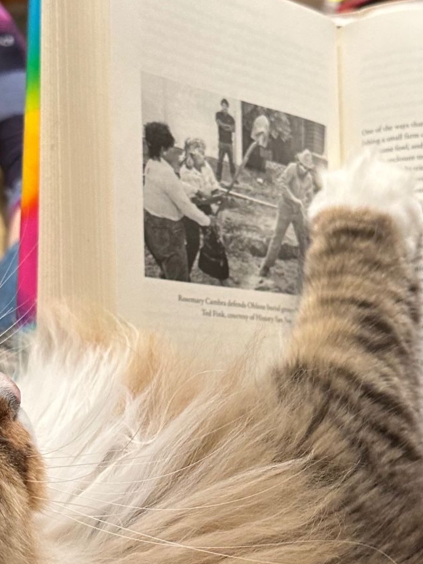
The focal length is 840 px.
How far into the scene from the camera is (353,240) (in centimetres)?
83

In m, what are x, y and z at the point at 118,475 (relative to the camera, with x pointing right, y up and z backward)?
(-0.08, -0.16, -0.69)

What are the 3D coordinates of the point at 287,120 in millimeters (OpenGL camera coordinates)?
(79, 165, -868)

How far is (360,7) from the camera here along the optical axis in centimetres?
152

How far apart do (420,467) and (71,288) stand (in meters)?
0.35

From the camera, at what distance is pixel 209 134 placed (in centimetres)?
82

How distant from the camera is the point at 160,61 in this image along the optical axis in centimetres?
79

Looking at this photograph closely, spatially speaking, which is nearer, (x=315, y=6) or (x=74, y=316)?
(x=74, y=316)

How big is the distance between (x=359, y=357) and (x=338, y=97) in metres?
0.31

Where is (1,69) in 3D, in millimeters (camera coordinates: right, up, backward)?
(-392, 396, -1612)

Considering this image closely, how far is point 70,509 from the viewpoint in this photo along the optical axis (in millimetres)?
652

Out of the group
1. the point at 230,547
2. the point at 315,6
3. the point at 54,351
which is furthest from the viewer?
the point at 315,6

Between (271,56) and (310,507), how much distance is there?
1.50 feet

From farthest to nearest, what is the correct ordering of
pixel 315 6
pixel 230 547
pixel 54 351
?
pixel 315 6 > pixel 54 351 > pixel 230 547

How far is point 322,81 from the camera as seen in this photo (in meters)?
0.91

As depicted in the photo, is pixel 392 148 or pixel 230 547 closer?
pixel 230 547

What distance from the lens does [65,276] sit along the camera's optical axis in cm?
74

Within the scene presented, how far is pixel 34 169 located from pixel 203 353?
227 mm

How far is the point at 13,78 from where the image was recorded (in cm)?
160

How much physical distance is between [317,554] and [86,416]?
23cm

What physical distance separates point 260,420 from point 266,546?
118 mm

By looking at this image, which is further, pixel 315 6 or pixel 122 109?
pixel 315 6

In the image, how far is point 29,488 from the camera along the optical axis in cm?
61
